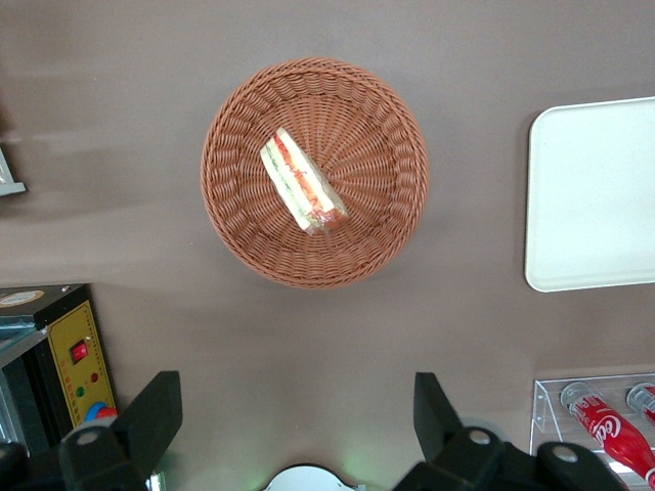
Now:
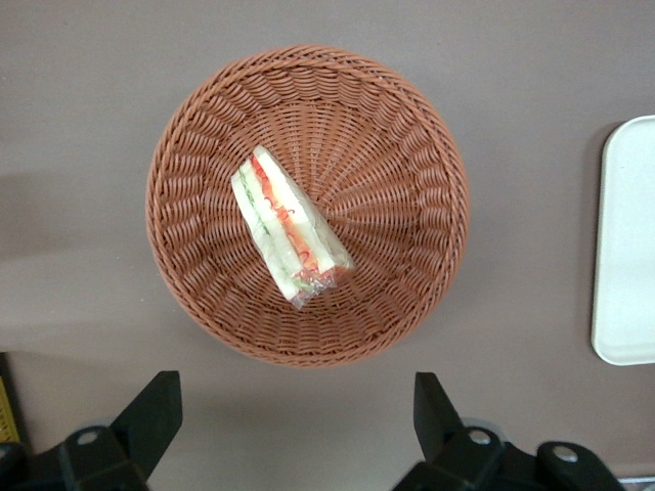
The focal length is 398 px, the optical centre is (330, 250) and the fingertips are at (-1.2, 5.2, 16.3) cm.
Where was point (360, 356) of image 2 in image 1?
[352, 280]
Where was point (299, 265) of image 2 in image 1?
[311, 207]
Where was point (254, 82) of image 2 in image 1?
[278, 82]
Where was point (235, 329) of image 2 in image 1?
[263, 261]
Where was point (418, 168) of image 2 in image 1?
[394, 144]
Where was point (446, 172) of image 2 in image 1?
[412, 146]
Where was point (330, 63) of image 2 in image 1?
[331, 70]
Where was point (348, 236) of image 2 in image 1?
[344, 194]
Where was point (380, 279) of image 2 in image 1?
[367, 226]
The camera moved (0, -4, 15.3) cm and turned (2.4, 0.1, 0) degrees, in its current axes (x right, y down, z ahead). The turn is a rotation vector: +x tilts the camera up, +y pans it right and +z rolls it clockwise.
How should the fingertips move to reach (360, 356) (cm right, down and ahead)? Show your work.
In image 1: (352, 280)
Lens distortion: small
Corrected for the turn = (352, 280) rotated by (-2.4, -0.1, 0) degrees = (351, 297)
Parallax in y = 297 - 356 = -59 px
Pixels from centre = 297 - 250 = 47 px
Depth = (focal length * move down - pixels from centre * move ahead) / parallax = (398 * (-4) - 47 * 15.3) / (-59) = (-1592 - 719.1) / (-59) = -2311.1 / (-59) = 39.2 cm
Right of the camera = (x - centre x) * depth / focal length = (360 - 330) * 39.2 / 398 = 3.0 cm
Down from the camera = (y - centre y) * depth / focal length = (356 - 250) * 39.2 / 398 = 10.4 cm
Offset = (right, down, depth) - fingertips = (3.0, 10.4, 39.2) - (-1.2, 5.2, 16.3) = (4.2, 5.2, 22.9) cm
Between the fingers? no
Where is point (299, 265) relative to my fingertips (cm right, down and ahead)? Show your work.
In image 1: (311, 207)
Lens distortion: small
Corrected for the turn = (311, 207) rotated by (-2.4, -0.1, 0) degrees = (310, 224)
Parallax in y = 224 - 265 = -41 px
Pixels from centre = 224 - 250 = -26 px
Depth = (focal length * move down - pixels from centre * move ahead) / parallax = (398 * (-4) - (-26) * 15.3) / (-41) = (-1592 - (-397.8)) / (-41) = -1194.2 / (-41) = 29.1 cm
Right of the camera = (x - centre x) * depth / focal length = (299 - 330) * 29.1 / 398 = -2.3 cm
Down from the camera = (y - centre y) * depth / focal length = (265 - 250) * 29.1 / 398 = 1.1 cm
Offset = (right, down, depth) - fingertips = (-2.3, 1.1, 29.1) - (-1.2, 5.2, 16.3) = (-1.1, -4.1, 12.8) cm
Between the fingers? no
